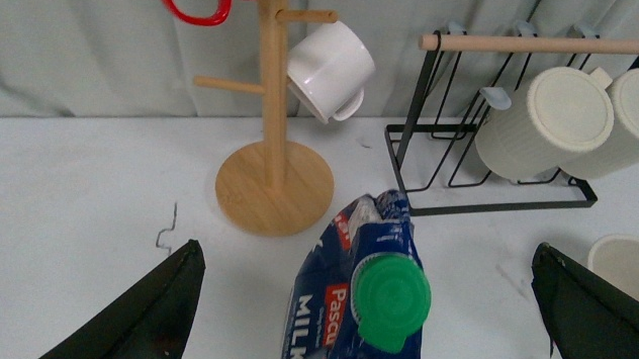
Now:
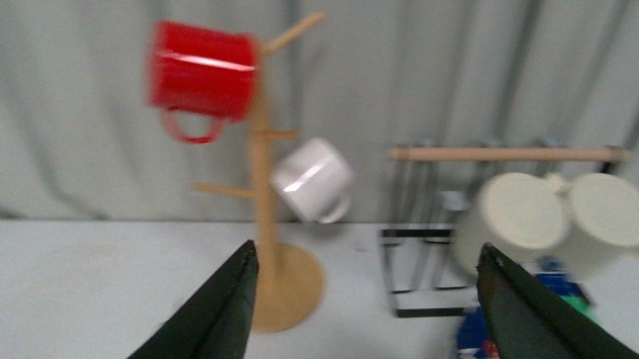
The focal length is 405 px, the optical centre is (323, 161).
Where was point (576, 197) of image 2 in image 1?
[620, 94]
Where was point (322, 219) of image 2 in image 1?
[336, 116]
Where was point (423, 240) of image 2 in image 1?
[431, 135]
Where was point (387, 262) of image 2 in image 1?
[396, 159]
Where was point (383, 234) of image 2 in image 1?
[393, 129]
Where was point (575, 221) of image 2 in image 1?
[619, 122]
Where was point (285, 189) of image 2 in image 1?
[299, 82]
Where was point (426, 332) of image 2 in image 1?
[440, 230]
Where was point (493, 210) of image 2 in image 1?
[538, 110]
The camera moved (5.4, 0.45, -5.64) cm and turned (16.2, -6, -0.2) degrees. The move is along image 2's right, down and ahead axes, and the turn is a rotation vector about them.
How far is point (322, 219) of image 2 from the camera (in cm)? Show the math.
Same point in image 1: (336, 116)
Lens distortion: small
Corrected for the turn = (336, 116) rotated by (-16.2, 6, 0.2) degrees = (379, 232)
Disparity in x = 379 − 322 = 57 px
Pixels from centre = 379 − 323 = 56 px
Depth = (focal length × move right − pixels from centre × move ahead) ÷ disparity = (405 × 5.4 − 56 × (-5.64)) ÷ 57 = (2187 − (-315.84)) ÷ 57 = 2502.84 ÷ 57 = 43.9 cm
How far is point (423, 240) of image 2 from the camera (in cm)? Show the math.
Same point in image 1: (431, 135)
Lens distortion: small
Corrected for the turn = (431, 135) rotated by (-16.2, 6, 0.2) degrees = (481, 253)
Disparity in x = 481 − 423 = 58 px
Pixels from centre = 481 − 323 = 158 px
Depth = (focal length × move right − pixels from centre × move ahead) ÷ disparity = (405 × 5.4 − 158 × (-5.64)) ÷ 58 = (2187 − (-891.12)) ÷ 58 = 3078.12 ÷ 58 = 53.1 cm
